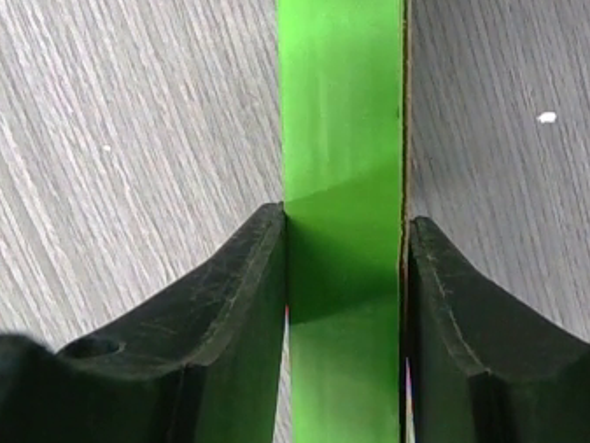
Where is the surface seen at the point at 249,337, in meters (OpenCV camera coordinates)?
(-0.005, 0.014, 0.088)

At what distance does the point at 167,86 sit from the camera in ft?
0.681

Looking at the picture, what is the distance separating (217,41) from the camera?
20.2 centimetres

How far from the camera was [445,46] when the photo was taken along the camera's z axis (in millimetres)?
196

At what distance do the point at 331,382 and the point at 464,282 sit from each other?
4.6cm

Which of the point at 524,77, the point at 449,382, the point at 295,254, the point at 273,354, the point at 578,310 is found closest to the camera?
the point at 449,382

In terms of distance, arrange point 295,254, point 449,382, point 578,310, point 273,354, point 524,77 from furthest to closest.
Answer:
point 578,310 > point 524,77 > point 295,254 > point 273,354 > point 449,382

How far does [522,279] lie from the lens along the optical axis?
217mm

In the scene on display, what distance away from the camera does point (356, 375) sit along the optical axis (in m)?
0.135

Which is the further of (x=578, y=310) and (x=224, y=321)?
(x=578, y=310)

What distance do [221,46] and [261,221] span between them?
8.4 centimetres

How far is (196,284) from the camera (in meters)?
0.103

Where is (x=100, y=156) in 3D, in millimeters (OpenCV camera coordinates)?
(-60, -20, 217)

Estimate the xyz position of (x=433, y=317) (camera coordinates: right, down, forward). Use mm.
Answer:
(18, 13, 91)

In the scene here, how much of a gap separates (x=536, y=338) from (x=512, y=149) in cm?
13.4

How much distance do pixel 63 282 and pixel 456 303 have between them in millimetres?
168

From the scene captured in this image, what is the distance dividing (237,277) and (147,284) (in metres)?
0.129

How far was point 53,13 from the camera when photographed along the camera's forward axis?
0.668ft

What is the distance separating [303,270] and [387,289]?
0.016m

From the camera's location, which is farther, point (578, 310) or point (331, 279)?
point (578, 310)

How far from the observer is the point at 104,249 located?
0.743ft

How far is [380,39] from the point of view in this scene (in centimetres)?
12.0

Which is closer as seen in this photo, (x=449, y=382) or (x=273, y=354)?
(x=449, y=382)
